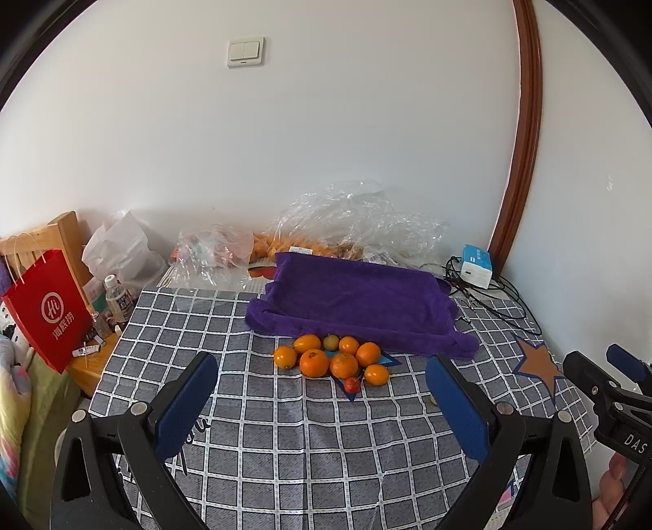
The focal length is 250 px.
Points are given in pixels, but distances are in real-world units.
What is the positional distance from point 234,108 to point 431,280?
2.029 ft

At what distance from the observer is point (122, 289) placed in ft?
1.471

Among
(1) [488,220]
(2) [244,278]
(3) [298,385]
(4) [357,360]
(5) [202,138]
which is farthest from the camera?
(1) [488,220]

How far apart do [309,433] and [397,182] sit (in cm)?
59.4

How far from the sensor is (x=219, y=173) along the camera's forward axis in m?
0.560

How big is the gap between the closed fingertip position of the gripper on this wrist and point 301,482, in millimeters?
205

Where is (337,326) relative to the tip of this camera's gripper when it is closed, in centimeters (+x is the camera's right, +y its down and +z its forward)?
(2.5, 3.3, 25.4)

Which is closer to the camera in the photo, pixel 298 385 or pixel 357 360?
pixel 298 385

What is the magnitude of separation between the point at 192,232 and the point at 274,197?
22.3cm

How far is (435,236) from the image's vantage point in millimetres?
600

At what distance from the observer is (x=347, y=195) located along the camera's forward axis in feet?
1.671

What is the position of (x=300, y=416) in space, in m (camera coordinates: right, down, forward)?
(-0.027, 0.170, 0.287)

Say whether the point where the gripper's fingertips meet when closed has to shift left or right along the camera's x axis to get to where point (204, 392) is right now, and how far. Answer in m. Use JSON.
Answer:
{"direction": "left", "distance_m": 0.048}

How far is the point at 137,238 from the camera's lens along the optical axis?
513mm

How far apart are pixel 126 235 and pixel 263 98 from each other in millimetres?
475

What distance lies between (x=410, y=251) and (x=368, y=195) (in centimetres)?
18.0

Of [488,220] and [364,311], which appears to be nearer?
[364,311]

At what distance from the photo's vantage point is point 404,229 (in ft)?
1.925

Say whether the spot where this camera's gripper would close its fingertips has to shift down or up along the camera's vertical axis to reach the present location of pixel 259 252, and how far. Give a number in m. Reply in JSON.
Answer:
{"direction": "up", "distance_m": 0.109}

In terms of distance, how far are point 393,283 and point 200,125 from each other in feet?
2.012

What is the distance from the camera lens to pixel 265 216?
631 mm

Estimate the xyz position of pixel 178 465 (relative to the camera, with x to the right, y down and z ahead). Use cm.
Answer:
(-17.1, 21.8, 20.3)

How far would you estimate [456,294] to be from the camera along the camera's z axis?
54.2 centimetres

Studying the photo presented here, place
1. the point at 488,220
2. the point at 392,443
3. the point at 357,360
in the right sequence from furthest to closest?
1. the point at 488,220
2. the point at 357,360
3. the point at 392,443

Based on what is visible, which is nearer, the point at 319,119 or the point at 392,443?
the point at 392,443

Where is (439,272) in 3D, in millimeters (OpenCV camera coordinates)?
(310, -26, 607)

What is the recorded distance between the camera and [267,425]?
0.271 meters
